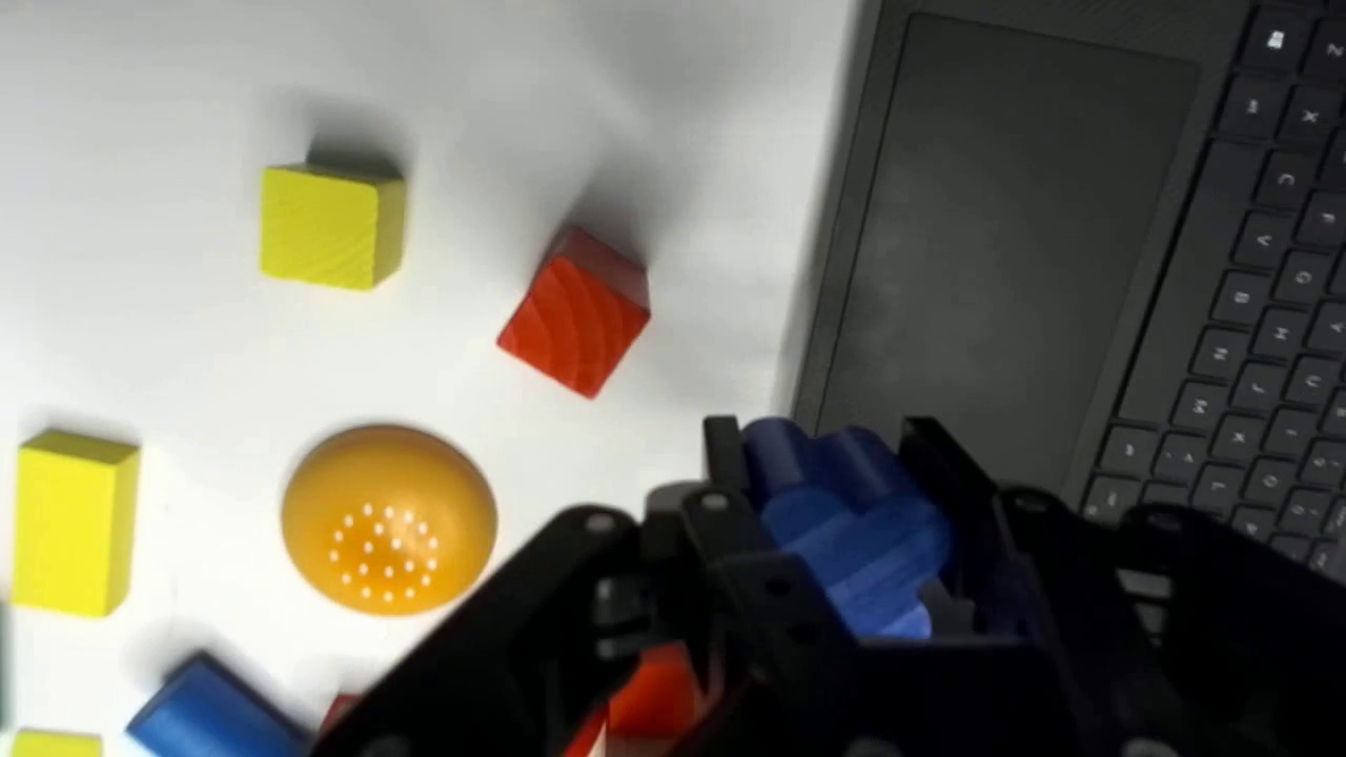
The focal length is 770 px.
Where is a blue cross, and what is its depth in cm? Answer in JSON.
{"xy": [857, 525], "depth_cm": 13.9}
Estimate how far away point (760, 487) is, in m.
0.145
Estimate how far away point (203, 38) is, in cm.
21.5
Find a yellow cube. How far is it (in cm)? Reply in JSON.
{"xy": [325, 225], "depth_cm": 20.7}
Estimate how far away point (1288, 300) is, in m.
0.250
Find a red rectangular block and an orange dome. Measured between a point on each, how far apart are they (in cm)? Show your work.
Red rectangular block: at (575, 320), depth ≈ 19.0 cm
Orange dome: at (388, 522), depth ≈ 24.8 cm
Offset across the image ≈ 9.1 cm
Depth offset = 24.8 − 19.0 = 5.8 cm
Straight-line distance = √(offset across the image² + depth offset²) = √(9.1² + 5.8²) = 10.8 cm
